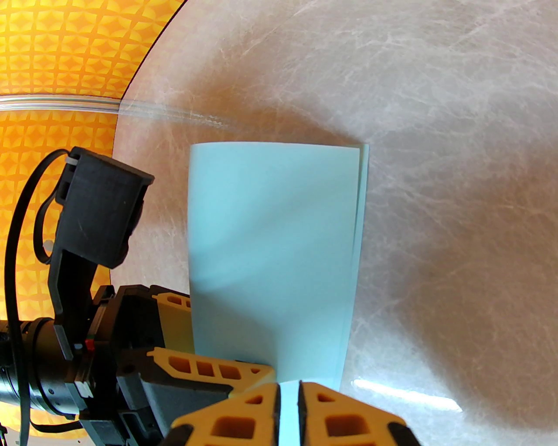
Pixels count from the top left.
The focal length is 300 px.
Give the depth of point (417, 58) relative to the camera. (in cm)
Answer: approximately 9.2 cm
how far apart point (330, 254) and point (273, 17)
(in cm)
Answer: approximately 16.8 cm
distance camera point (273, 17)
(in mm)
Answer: approximately 158 mm
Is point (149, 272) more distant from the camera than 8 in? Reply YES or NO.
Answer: YES
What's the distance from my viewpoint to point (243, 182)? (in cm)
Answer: approximately 12.0 cm
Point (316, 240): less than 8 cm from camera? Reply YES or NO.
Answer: NO
